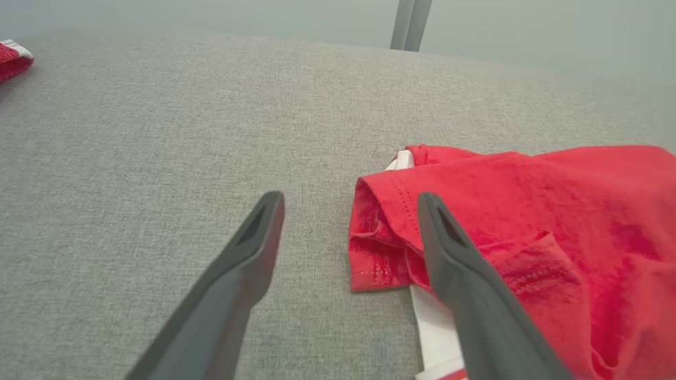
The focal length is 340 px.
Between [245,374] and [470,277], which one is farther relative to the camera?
[245,374]

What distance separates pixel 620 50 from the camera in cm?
72.7

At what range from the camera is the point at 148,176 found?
0.188 meters

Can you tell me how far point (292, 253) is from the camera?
0.166 meters

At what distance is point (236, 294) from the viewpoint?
75mm

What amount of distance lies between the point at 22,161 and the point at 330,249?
0.185 meters

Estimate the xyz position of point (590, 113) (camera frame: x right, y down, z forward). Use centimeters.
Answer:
(24.0, -7.3, 31.2)

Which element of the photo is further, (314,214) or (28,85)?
(28,85)

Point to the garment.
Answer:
[586, 250]

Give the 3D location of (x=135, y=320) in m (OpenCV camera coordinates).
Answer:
(-0.083, 0.054, 0.137)

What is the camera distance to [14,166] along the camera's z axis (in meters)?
0.183

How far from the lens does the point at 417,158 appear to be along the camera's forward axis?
0.658 ft

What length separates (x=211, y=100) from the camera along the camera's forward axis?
24.9cm

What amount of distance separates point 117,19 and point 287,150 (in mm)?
620

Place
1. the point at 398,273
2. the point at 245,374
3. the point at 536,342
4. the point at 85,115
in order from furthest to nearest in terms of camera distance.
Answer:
the point at 85,115 > the point at 398,273 > the point at 245,374 > the point at 536,342

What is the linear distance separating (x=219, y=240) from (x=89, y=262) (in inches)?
2.24

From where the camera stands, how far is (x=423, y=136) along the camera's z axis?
9.59 inches

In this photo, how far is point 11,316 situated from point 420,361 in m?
0.169
